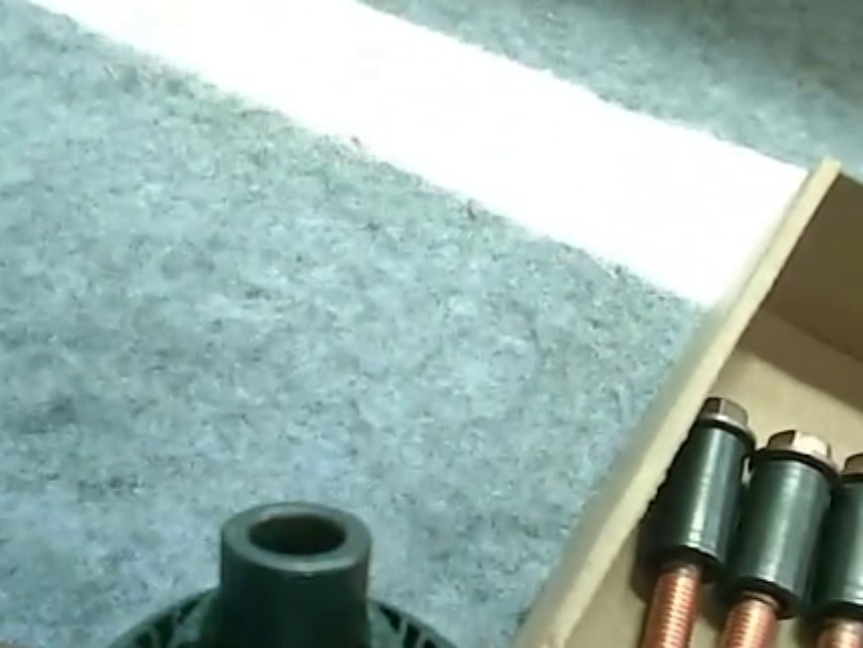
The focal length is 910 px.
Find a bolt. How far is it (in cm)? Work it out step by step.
Position in the image: (688, 527)
Edges: (643, 533), (720, 559)
Size in pixels = √((720 − 643)² + (559 − 533)²) = 81 px
Real size ≈ 1.8 cm
Distance = focal length × real size / size in pixels = 910 × 1.8 / 81 = 20.2 cm
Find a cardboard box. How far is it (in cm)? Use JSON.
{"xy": [835, 342], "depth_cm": 25.6}
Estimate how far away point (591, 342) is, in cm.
25.1
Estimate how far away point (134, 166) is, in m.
0.263
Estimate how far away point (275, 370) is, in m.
0.234
